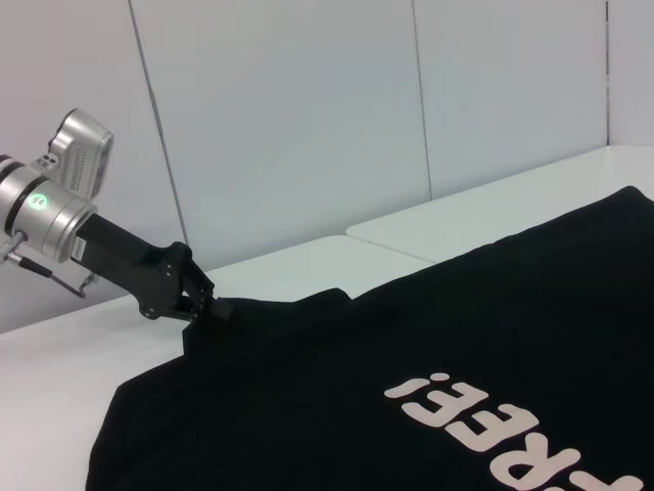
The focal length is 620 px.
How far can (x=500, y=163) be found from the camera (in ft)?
3.351

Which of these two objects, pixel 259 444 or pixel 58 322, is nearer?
pixel 259 444

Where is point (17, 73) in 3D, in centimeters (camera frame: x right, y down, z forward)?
(-33.4, -18.4, 66.2)

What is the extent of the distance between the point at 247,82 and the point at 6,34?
26.8cm

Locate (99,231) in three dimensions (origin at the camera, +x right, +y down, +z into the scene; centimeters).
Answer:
(-20.9, -1.4, 55.8)

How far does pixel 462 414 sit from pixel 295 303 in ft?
0.840

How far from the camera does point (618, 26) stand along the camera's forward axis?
1.050m

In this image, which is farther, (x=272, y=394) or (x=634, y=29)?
(x=634, y=29)

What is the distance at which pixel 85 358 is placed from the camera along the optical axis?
1.908 ft

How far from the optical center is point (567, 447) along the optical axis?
1.164 feet

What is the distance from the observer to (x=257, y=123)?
0.801m

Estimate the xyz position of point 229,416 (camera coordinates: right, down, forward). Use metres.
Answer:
(-0.073, 0.119, 0.436)

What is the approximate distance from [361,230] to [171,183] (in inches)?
10.44

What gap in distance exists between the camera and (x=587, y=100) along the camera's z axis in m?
1.082

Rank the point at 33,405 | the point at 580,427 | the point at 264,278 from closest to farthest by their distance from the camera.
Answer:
the point at 580,427 → the point at 33,405 → the point at 264,278

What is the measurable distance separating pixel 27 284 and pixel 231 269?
0.232 meters

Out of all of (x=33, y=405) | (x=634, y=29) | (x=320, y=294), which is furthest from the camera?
(x=634, y=29)

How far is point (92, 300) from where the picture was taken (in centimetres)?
74.6

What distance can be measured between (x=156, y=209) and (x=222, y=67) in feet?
0.630

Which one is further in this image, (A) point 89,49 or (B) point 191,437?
(A) point 89,49

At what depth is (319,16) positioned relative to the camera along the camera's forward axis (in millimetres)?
809

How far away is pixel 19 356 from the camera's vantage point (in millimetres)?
612

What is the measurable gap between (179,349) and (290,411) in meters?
0.177
